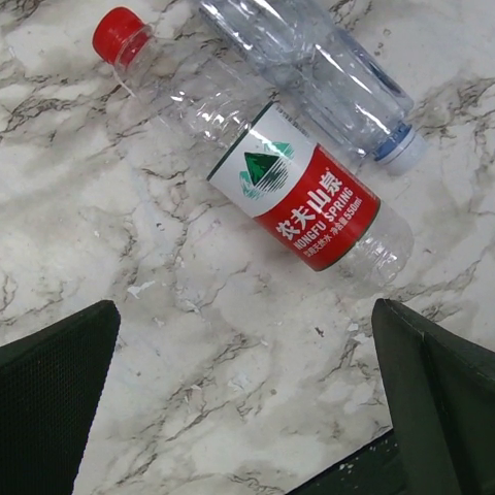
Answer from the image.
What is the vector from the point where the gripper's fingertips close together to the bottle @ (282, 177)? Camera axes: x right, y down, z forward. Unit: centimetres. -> 1.6, -6.1, 10.4
